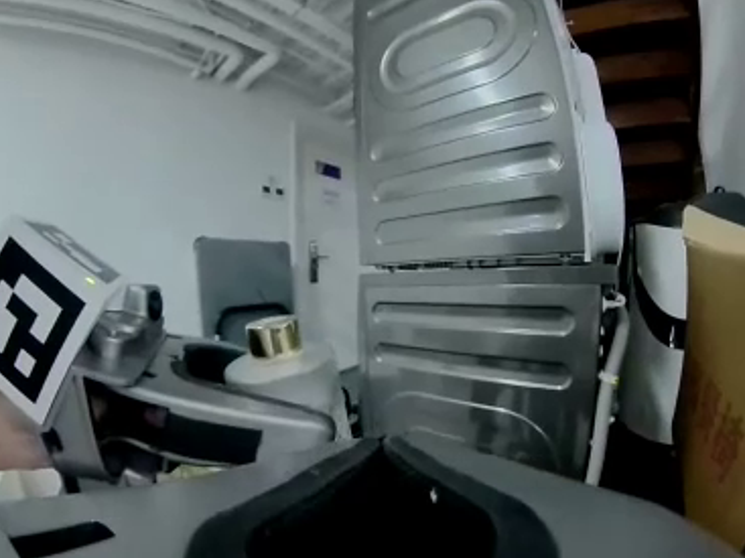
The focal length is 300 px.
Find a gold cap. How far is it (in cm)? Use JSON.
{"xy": [275, 337], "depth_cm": 16.4}
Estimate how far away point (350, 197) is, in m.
2.72
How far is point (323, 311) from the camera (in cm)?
245.9
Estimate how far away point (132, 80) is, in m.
1.27
